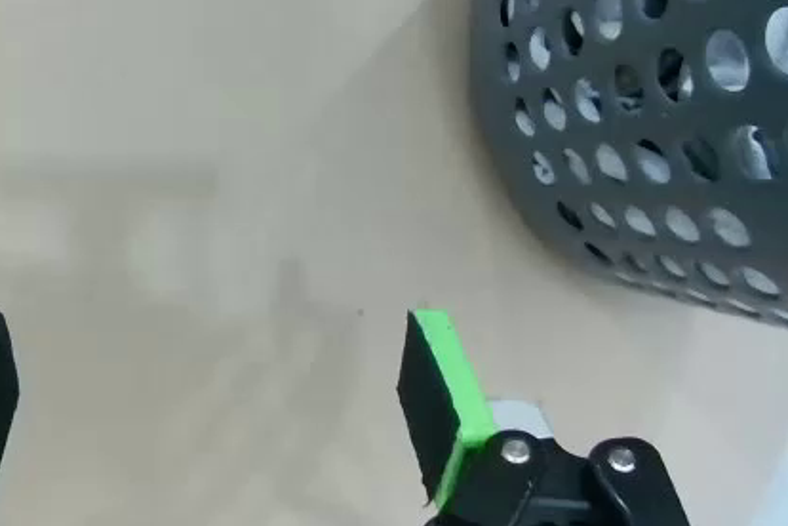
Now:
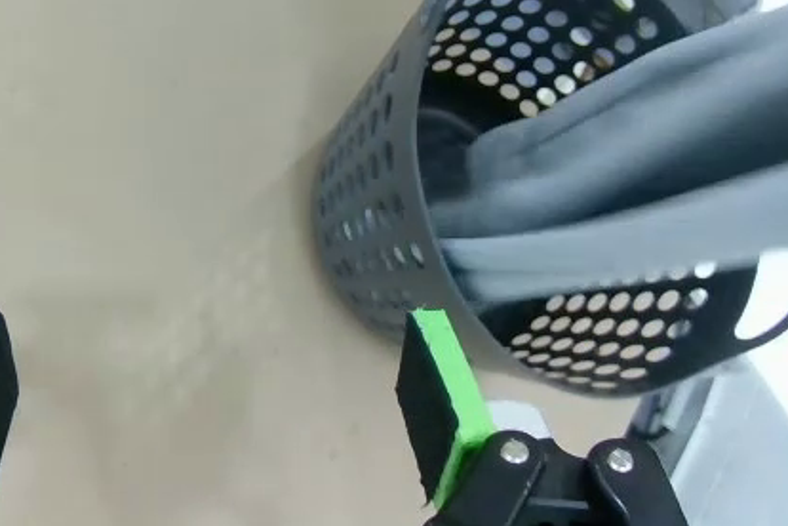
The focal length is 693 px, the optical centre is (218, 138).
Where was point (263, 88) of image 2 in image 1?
out of view
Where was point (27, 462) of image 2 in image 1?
[30, 523]
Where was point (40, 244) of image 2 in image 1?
[18, 154]
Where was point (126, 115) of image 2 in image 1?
out of view
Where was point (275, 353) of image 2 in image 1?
[424, 309]
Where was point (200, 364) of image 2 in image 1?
[308, 340]
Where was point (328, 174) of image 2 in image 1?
[513, 4]
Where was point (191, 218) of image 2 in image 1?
[278, 89]
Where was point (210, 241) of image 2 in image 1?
[313, 127]
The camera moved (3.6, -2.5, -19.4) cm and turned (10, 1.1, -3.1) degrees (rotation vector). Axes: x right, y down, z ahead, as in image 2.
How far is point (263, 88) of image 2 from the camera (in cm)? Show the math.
In image 1: out of view, so can't triangulate
Estimated depth ≈ 49.7 cm
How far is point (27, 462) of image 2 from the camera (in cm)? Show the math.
In image 1: (30, 523)
Lens distortion: too large to triangulate
Estimated depth ≈ 39.3 cm
